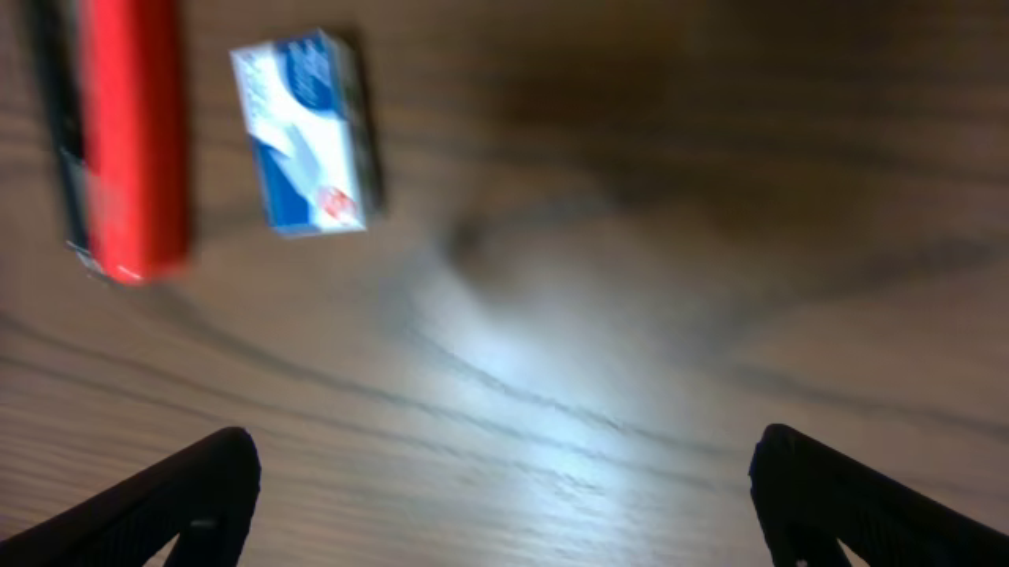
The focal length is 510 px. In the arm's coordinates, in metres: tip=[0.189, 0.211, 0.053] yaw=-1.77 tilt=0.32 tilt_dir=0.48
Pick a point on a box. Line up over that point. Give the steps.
Box: at (295, 73)
Spot straight below the gripper: (544, 355)
Offset right in the image ~ -0.068 m
Offset up in the image ~ 0.082 m
Image right, in the arm's axes = (cos(yaw), sin(yaw)) = (cos(-1.77), sin(-1.77)) = (-0.198, -0.980)
Image up, in the arm's axes = (-sin(yaw), cos(yaw)) = (0.980, -0.198)
Move = offset right * image right + offset up * image up = -0.068 * (-0.198, -0.980) + 0.082 * (0.980, -0.198) = (0.094, 0.050) m
New position = tip + move = (0.189, 0.211) + (0.094, 0.050) = (0.283, 0.261) m
Length of the move = sqrt(0.094**2 + 0.050**2) = 0.106 m
Lined up before the move (within 0.02 m)? 0.106 >= 0.02, so no
